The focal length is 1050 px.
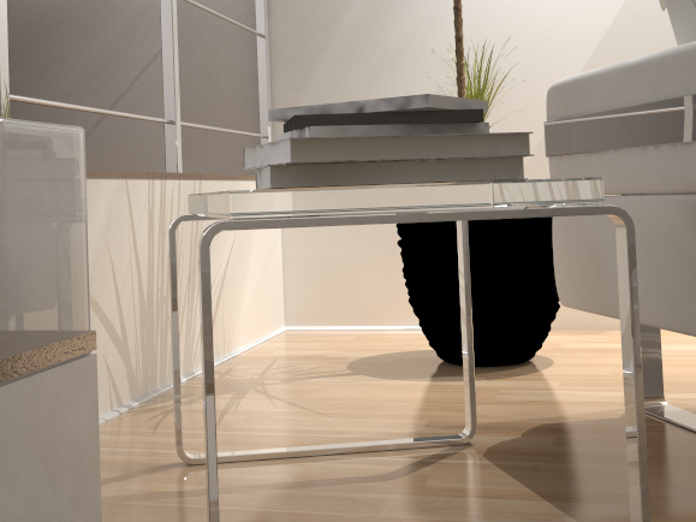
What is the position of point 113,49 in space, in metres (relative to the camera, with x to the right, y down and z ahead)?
(-0.73, -0.65, 3.17)

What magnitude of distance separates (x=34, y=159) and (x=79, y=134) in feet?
0.36

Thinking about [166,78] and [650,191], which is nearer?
[650,191]

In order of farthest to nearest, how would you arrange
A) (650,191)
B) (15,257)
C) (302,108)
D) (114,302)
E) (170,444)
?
(114,302)
(170,444)
(650,191)
(302,108)
(15,257)

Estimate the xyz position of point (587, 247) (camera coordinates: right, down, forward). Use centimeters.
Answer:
(38, -2, 174)

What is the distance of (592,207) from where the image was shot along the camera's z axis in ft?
3.73

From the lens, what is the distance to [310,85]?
3053 millimetres

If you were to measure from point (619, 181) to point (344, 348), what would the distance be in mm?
1234

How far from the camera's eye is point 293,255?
3.10m

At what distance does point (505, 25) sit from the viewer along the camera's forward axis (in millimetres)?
2927

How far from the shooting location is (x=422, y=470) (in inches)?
60.3

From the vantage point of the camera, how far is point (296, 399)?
2061mm

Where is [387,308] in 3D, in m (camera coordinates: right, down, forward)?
(0.11, 0.13, 3.05)

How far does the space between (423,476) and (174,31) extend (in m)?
1.25

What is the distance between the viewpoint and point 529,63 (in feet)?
9.59

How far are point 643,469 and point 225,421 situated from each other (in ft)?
2.92

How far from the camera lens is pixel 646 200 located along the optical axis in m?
1.54

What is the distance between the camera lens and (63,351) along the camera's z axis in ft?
2.32

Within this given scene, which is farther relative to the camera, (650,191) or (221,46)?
(221,46)

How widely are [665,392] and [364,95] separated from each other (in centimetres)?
132

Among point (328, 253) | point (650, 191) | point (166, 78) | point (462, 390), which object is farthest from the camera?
point (328, 253)

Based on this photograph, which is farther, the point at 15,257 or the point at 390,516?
the point at 390,516

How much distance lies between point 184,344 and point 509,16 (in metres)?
1.33
